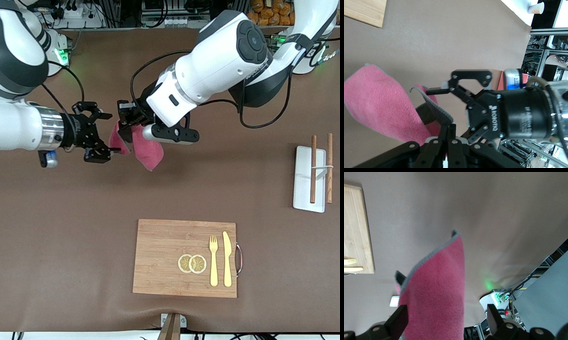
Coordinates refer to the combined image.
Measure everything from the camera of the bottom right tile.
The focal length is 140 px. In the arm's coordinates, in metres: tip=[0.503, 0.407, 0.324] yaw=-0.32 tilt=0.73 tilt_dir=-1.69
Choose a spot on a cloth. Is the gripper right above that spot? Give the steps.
Cloth: at (438, 291)
Where the gripper would land: (447, 301)
Offset right in the picture ≈ -0.009 m
Offset up in the picture ≈ 0.008 m
Picture right, in the arm's axes = (cos(yaw), sin(yaw)) = (cos(-0.32), sin(-0.32)) = (0.949, -0.315)
Picture up, in the arm's axes = (-sin(yaw), cos(yaw)) = (0.315, 0.949)
Move = offset right * picture right + offset up * picture up = -0.009 * (0.949, -0.315) + 0.008 * (0.315, 0.949) = (-0.006, 0.010) m
New position = tip + move = (0.503, 0.407) + (-0.006, 0.010) = (0.497, 0.417) m
Length of the move = sqrt((-0.006)^2 + 0.010^2) = 0.012 m
Lined up (within 0.02 m)? 0.012 < 0.02, so yes
